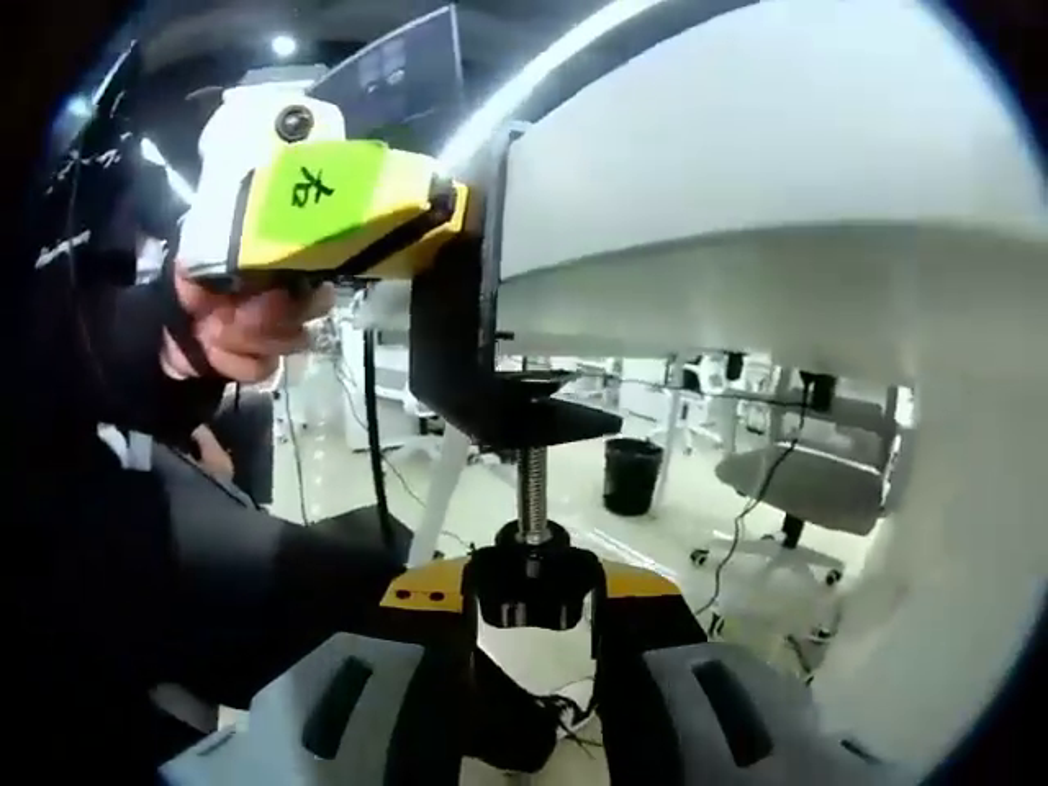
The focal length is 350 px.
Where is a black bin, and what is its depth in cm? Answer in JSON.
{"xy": [631, 462], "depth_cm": 127.8}
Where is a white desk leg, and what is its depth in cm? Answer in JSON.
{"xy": [452, 459], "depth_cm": 68.6}
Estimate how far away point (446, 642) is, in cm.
5.8
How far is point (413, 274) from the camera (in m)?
0.077
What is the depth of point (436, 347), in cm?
6.6
